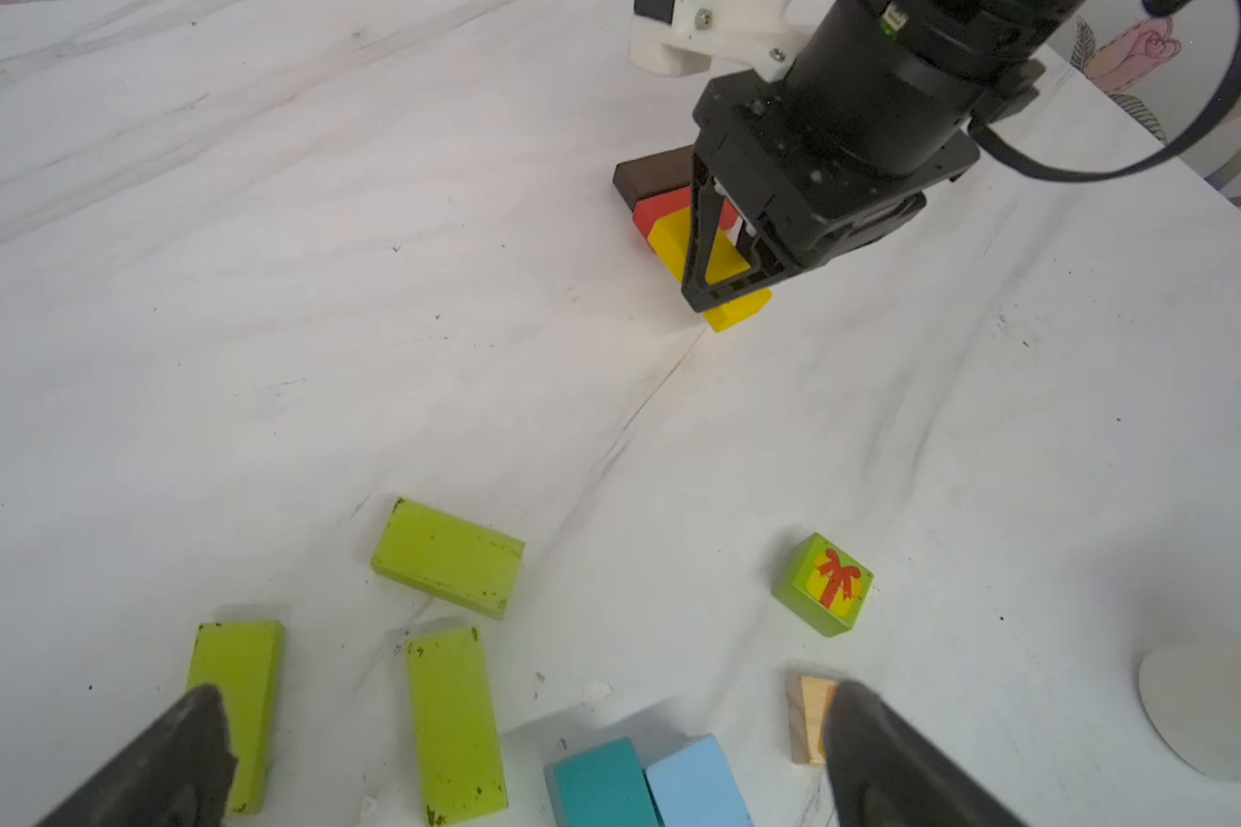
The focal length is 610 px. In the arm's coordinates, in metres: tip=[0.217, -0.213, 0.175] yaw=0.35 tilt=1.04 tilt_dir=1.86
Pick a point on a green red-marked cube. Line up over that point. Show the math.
Green red-marked cube: pixel (824, 583)
Spot straight below the gripper: (481, 764)
Error right in the image: about 0.147 m
Error up in the image: about 0.061 m
Image right, in the arm's axes = (cos(yaw), sin(yaw)) = (cos(0.35), sin(0.35)) = (0.939, 0.343)
Image up, in the arm's axes = (-sin(yaw), cos(yaw)) = (-0.343, 0.939)
Move = error right * image right + error up * image up = 0.147 * (0.939, 0.343) + 0.061 * (-0.343, 0.939) = (0.117, 0.108) m
Target = tip + move = (0.217, -0.213) + (0.117, 0.108) = (0.334, -0.105) m
Distance to move = sqrt(0.117^2 + 0.108^2) = 0.159 m
Already lined up (within 0.02 m)? 0.159 >= 0.02, so no
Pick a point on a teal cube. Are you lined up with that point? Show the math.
Teal cube: pixel (601, 802)
Spot straight below the gripper: (481, 764)
Error right in the image: about 0.040 m
Error up in the image: about -0.012 m
Image right, in the arm's axes = (cos(yaw), sin(yaw)) = (cos(0.35), sin(0.35)) = (0.939, 0.343)
Image up, in the arm's axes = (-sin(yaw), cos(yaw)) = (-0.343, 0.939)
Move = error right * image right + error up * image up = 0.040 * (0.939, 0.343) + (-0.012) * (-0.343, 0.939) = (0.042, 0.002) m
Target = tip + move = (0.217, -0.213) + (0.042, 0.002) = (0.259, -0.211) m
Distance to move = sqrt(0.042^2 + 0.002^2) = 0.042 m
Lined up (within 0.02 m)? 0.042 >= 0.02, so no
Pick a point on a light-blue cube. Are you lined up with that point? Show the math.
Light-blue cube: pixel (700, 799)
Spot straight below the gripper: (481, 764)
Error right in the image: about 0.076 m
Error up in the image: about -0.012 m
Image right, in the arm's axes = (cos(yaw), sin(yaw)) = (cos(0.35), sin(0.35)) = (0.939, 0.343)
Image up, in the arm's axes = (-sin(yaw), cos(yaw)) = (-0.343, 0.939)
Move = error right * image right + error up * image up = 0.076 * (0.939, 0.343) + (-0.012) * (-0.343, 0.939) = (0.075, 0.015) m
Target = tip + move = (0.217, -0.213) + (0.075, 0.015) = (0.292, -0.198) m
Distance to move = sqrt(0.075^2 + 0.015^2) = 0.076 m
Lined up (within 0.02 m)? 0.076 >= 0.02, so no
